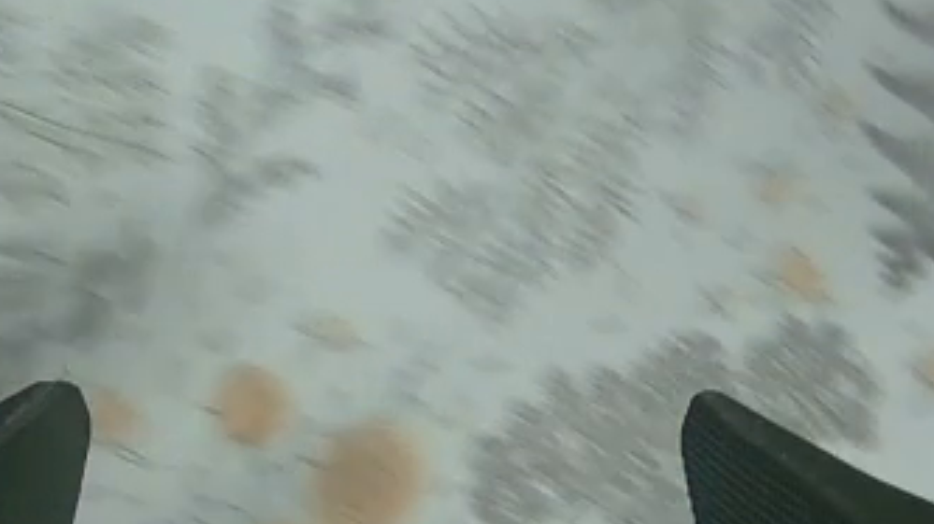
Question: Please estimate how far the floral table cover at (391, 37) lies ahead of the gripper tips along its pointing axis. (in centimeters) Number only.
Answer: 16.0

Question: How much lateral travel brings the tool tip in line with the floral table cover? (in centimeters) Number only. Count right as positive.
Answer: 0.2

